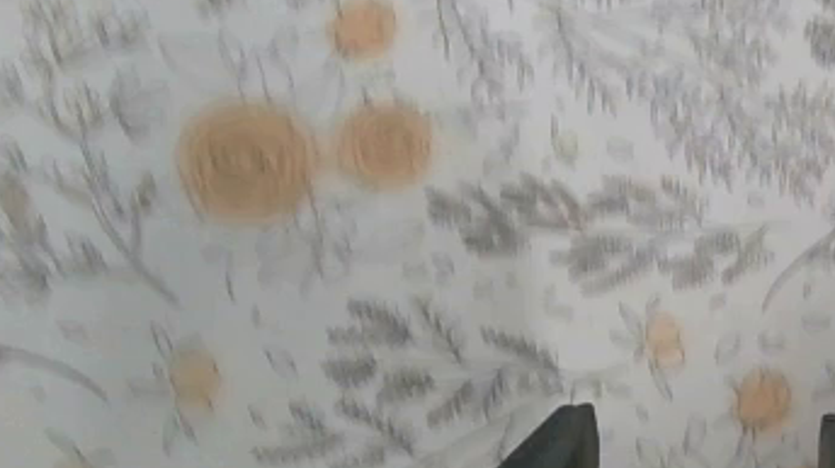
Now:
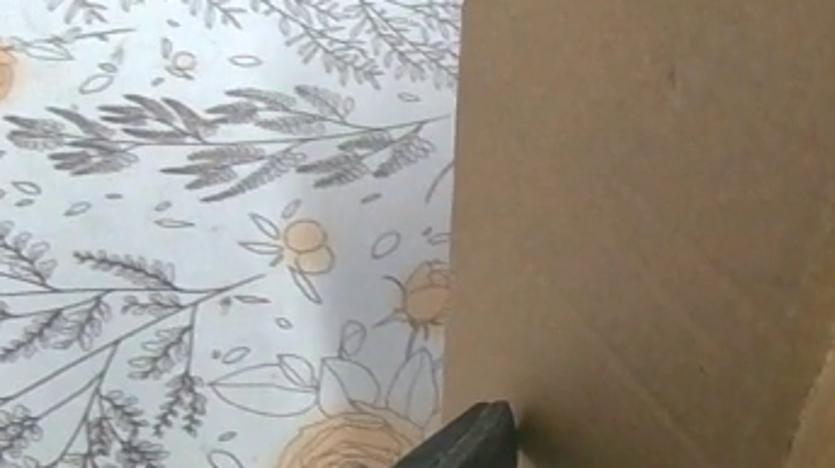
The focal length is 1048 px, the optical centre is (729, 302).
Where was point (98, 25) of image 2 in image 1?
[497, 100]
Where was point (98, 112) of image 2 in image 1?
[498, 192]
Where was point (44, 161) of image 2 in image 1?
[456, 237]
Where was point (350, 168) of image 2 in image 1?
[701, 268]
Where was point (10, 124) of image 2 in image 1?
[429, 198]
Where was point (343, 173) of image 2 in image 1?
[695, 272]
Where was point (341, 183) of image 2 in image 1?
[693, 282]
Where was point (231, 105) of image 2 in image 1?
[606, 194]
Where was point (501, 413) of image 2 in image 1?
on the gripper
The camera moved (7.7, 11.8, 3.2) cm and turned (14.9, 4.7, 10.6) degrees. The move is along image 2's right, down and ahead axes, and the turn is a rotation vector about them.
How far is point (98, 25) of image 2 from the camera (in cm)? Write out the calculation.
In image 1: (497, 100)
Lens distortion: small
With the camera's turn undone = (497, 100) rotated by (-14.9, -4.7, -10.6) degrees = (399, 427)
Disparity in y = 427 − 25 = 402 px
Pixels from centre = 427 − 302 = 125 px
Depth = (focal length × move down − pixels from centre × move ahead) / disparity = (1048 × 11.8 − 125 × 3.2) / 402 = (12366.4 − 400) / 402 = 11966.4 / 402 = 29.8 cm
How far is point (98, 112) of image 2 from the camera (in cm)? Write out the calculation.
In image 1: (498, 192)
Lens distortion: small
With the camera's turn undone = (498, 192) rotated by (-14.9, -4.7, -10.6) degrees = (411, 520)
Disparity in y = 520 − 112 = 408 px
Pixels from centre = 520 − 302 = 218 px
Depth = (focal length × move down − pixels from centre × move ahead) / disparity = (1048 × 11.8 − 218 × 3.2) / 408 = (12366.4 − 697.6) / 408 = 11668.8 / 408 = 28.6 cm
